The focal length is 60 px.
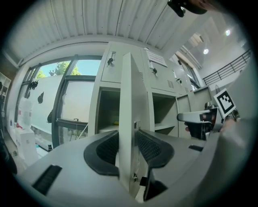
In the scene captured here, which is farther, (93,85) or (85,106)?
(93,85)

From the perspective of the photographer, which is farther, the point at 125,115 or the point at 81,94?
the point at 81,94

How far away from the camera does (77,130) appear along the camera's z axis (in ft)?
2.404

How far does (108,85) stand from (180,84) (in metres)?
0.647

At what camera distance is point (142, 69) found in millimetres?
380

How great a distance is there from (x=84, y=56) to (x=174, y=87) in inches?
72.99

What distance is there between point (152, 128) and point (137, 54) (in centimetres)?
54.3

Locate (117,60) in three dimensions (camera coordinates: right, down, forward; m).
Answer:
(-0.071, -0.264, 0.345)

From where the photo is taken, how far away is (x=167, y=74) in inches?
17.69

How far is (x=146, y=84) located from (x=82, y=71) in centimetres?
137.9

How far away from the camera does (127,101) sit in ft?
0.322

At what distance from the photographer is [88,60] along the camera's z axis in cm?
113.3

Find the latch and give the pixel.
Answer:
[135, 125]

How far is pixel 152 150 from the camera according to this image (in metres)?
0.059

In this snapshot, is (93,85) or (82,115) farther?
(93,85)

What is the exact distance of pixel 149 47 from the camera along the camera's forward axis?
45.17 inches

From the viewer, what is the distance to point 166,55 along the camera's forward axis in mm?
1175

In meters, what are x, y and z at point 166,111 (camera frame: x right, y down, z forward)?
(0.359, 0.088, 0.510)
